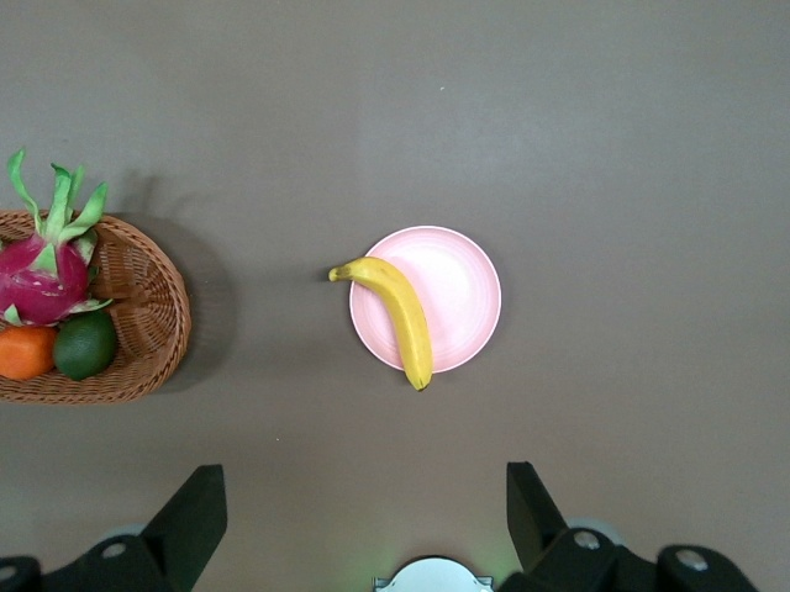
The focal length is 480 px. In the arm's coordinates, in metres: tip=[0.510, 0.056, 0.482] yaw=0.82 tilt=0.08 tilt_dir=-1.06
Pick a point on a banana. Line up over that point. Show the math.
Banana: pixel (377, 274)
Where the gripper would land: (394, 276)
Offset right in the image ≈ -0.021 m
Offset up in the image ≈ 0.005 m
Image right, in the arm's axes = (cos(yaw), sin(yaw)) = (cos(0.82), sin(0.82)) = (0.682, 0.731)
Image up, in the arm's axes = (-sin(yaw), cos(yaw)) = (-0.731, 0.682)
Move = offset right · image right + offset up · image up = -0.021 · (0.682, 0.731) + 0.005 · (-0.731, 0.682) = (-0.018, -0.012) m
Goal = tip + move = (0.510, 0.056) + (-0.018, -0.012) = (0.492, 0.044) m
Distance to move = √((-0.018)² + (-0.012)²) = 0.022 m
Lined up already (within 0.02 m)? 0.022 ≥ 0.02, so no
